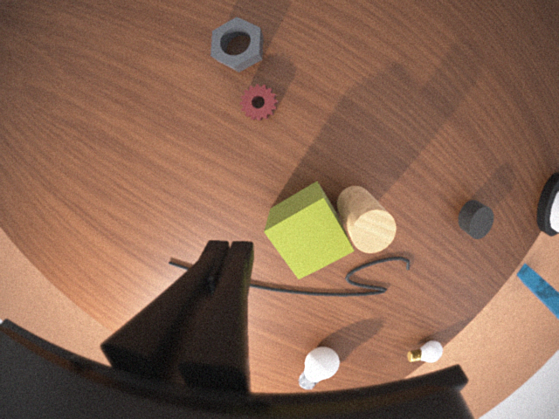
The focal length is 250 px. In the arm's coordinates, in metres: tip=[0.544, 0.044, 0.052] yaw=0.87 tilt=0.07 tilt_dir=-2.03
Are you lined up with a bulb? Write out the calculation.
Bulb: pixel (319, 367)
Spot straight below the gripper: (263, 184)
Gap right in the image ≈ 0.068 m
Gap up in the image ≈ -0.207 m
Image right, in the arm's axes = (cos(yaw), sin(yaw)) = (cos(0.87), sin(0.87)) = (0.645, 0.764)
Image up, in the arm's axes = (-sin(yaw), cos(yaw)) = (-0.764, 0.645)
Move = gap right × image right + gap up × image up = 0.068 × (0.645, 0.764) + (-0.207) × (-0.764, 0.645) = (0.202, -0.082) m
Target = tip + move = (0.544, 0.044) + (0.202, -0.082) = (0.746, -0.038) m
Distance to move = √(0.202² + (-0.082)²) = 0.218 m
Lined up (within 0.02 m)? 0.218 ≥ 0.02, so no
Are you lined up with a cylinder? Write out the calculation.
Cylinder: pixel (366, 220)
Spot straight below the gripper: (263, 184)
Gap right in the image ≈ 0.077 m
Gap up in the image ≈ -0.006 m
Image right, in the arm's axes = (cos(yaw), sin(yaw)) = (cos(0.87), sin(0.87)) = (0.645, 0.764)
Image up, in the arm's axes = (-sin(yaw), cos(yaw)) = (-0.764, 0.645)
Move = gap right × image right + gap up × image up = 0.077 × (0.645, 0.764) + (-0.006) × (-0.764, 0.645) = (0.054, 0.055) m
Target = tip + move = (0.544, 0.044) + (0.054, 0.055) = (0.598, 0.099) m
Distance to move = √(0.054² + 0.055²) = 0.077 m
Lined up (within 0.02 m)? 0.077 ≥ 0.02, so no
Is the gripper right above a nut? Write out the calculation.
Nut: pixel (232, 32)
Spot straight below the gripper: (263, 184)
Gap right in the image ≈ -0.025 m
Gap up in the image ≈ 0.132 m
Image right, in the arm's axes = (cos(yaw), sin(yaw)) = (cos(0.87), sin(0.87)) = (0.645, 0.764)
Image up, in the arm's axes = (-sin(yaw), cos(yaw)) = (-0.764, 0.645)
Move = gap right × image right + gap up × image up = -0.025 × (0.645, 0.764) + 0.132 × (-0.764, 0.645) = (-0.117, 0.066) m
Target = tip + move = (0.544, 0.044) + (-0.117, 0.066) = (0.427, 0.110) m
Distance to move = √((-0.117)² + 0.066²) = 0.134 m
Lined up (within 0.02 m)? 0.134 ≥ 0.02, so no
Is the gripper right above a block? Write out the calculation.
Block: pixel (307, 231)
Spot straight below the gripper: (263, 184)
Gap right in the image ≈ 0.039 m
Gap up in the image ≈ -0.021 m
Image right, in the arm's axes = (cos(yaw), sin(yaw)) = (cos(0.87), sin(0.87)) = (0.645, 0.764)
Image up, in the arm's axes = (-sin(yaw), cos(yaw)) = (-0.764, 0.645)
Move = gap right × image right + gap up × image up = 0.039 × (0.645, 0.764) + (-0.021) × (-0.764, 0.645) = (0.041, 0.016) m
Target = tip + move = (0.544, 0.044) + (0.041, 0.016) = (0.585, 0.060) m
Distance to move = √(0.041² + 0.016²) = 0.044 m
Lined up (within 0.02 m)? 0.044 ≥ 0.02, so no
